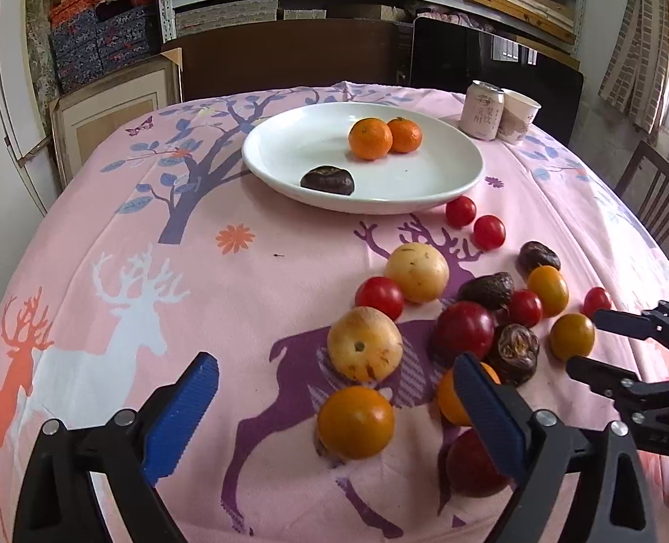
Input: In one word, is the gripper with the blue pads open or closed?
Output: Open
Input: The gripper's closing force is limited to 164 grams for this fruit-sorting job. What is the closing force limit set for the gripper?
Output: 164 grams
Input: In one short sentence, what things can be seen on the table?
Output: There is a plate, a drink can, a cup, and assorted round fruits and dark wrinkled items on a patterned tablecloth.
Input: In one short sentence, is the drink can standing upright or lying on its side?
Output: The drink can is standing upright.
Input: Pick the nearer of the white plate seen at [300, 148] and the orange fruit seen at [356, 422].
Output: orange fruit
